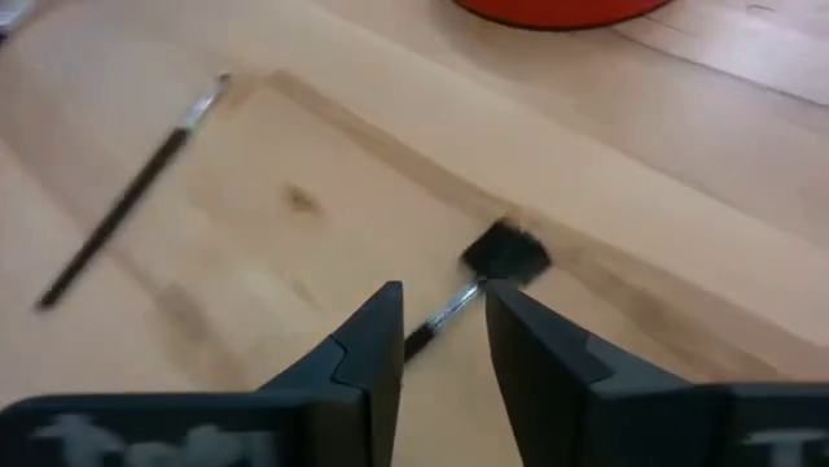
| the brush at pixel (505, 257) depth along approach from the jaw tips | 46 mm. |
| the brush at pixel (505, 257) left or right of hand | Right. |
